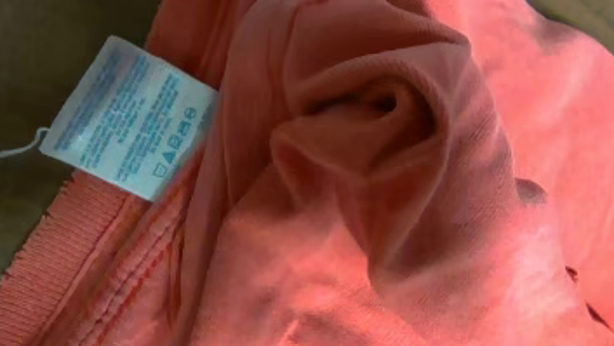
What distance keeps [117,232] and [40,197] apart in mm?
20

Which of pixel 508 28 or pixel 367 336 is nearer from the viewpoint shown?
pixel 367 336

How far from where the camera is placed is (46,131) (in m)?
0.135

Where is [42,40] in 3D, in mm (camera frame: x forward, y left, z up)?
(134, 62, 31)

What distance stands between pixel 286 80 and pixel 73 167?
0.056 metres

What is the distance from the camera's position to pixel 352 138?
0.133 m

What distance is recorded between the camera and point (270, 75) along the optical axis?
14.1 cm

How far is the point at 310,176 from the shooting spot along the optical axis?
5.30 inches

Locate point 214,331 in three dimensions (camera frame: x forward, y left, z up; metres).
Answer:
(0.134, 0.022, -0.038)

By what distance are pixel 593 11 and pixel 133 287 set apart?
0.186 m

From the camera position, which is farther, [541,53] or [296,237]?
[541,53]

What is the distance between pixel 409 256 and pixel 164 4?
3.42 inches

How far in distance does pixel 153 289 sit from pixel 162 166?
31 millimetres

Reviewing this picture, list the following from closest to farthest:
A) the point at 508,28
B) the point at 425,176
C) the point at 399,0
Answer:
the point at 425,176 → the point at 399,0 → the point at 508,28

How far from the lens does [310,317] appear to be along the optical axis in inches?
5.43

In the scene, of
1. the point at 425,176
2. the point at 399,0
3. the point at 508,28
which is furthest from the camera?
the point at 508,28

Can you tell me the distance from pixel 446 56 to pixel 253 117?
0.048 metres

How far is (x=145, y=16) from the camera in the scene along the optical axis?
0.472 feet

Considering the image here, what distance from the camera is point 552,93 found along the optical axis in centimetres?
18.7

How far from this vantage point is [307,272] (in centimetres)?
13.5

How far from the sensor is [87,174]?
0.447 feet

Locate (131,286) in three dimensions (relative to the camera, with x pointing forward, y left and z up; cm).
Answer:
(13.8, 4.3, -2.8)
